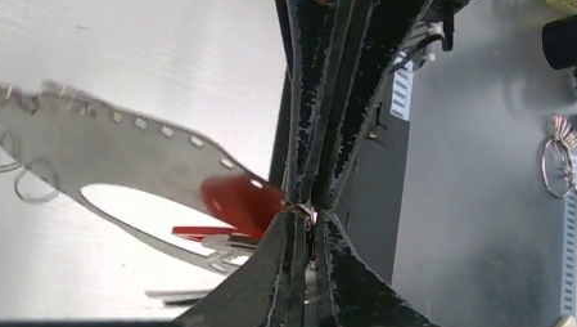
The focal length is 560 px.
How far back from the lens is the spot at (521, 295)?
Answer:
66.2 centimeters
How far back from the lens is the spot at (302, 17)?
Answer:
10.6 centimeters
How far back from the lens is the spot at (278, 30)?
Answer:
48.1 centimeters
How far back from the lens is the spot at (235, 119)?
Answer:
44.7 centimeters
